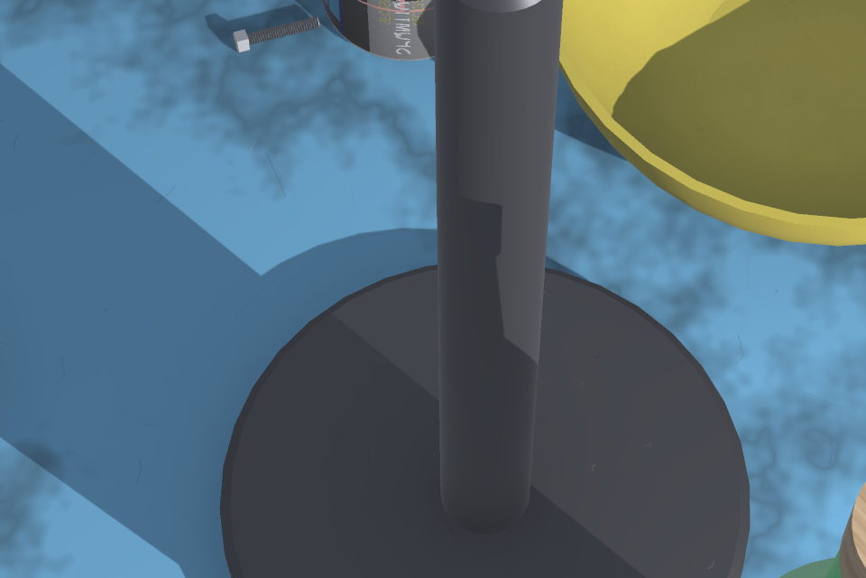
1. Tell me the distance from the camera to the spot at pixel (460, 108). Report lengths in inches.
That's 19.6 inches.
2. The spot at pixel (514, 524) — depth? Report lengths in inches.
Looks like 27.3 inches.
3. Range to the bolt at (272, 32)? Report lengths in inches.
Somewhere near 30.5 inches.
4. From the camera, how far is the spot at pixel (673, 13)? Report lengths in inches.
It's 30.5 inches away.
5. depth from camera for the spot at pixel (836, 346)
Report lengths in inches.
Close to 28.8 inches.
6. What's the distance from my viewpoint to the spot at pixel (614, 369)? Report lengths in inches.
Its depth is about 28.1 inches.
